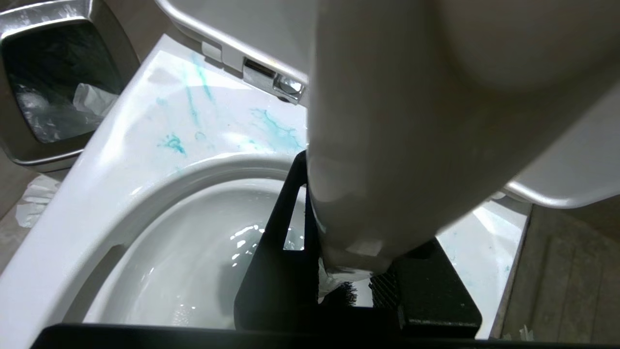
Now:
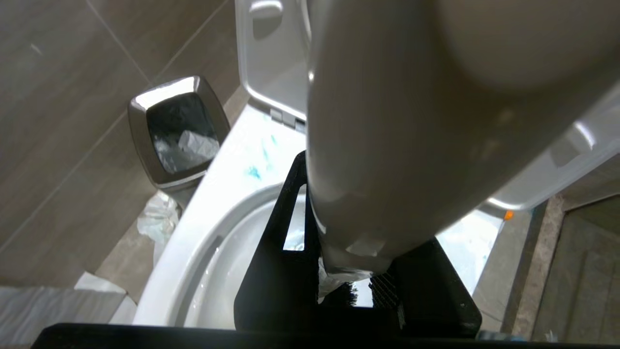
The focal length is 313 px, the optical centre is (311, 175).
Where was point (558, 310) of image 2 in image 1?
[524, 299]
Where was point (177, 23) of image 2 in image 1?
out of view
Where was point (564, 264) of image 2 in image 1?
[531, 251]
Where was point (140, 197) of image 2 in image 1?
[16, 177]
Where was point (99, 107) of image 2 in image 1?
out of view
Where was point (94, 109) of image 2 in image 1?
out of view
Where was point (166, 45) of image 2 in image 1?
out of view
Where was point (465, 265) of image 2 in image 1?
[488, 283]
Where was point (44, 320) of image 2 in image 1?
out of view
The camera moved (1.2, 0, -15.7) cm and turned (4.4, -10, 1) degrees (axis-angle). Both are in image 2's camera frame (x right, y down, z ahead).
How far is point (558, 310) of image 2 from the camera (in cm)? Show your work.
Same point in image 1: (524, 299)
Lens distortion: small
Without the rotation = (524, 299) rotated by (-4.4, 10, -1) degrees = (630, 345)
Disparity in x = 630 − 558 = 72 px
Pixels from centre = 630 − 311 = 319 px
Depth = (focal length × move right − pixels from centre × move ahead) / disparity = (313 × 1.2 − 319 × (-15.7)) / 72 = (375.6 − (-5008.3)) / 72 = 5383.9 / 72 = 74.8 cm
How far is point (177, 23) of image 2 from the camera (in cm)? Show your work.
Same point in image 1: out of view, so can't triangulate
Estimated depth ≈ 65.3 cm
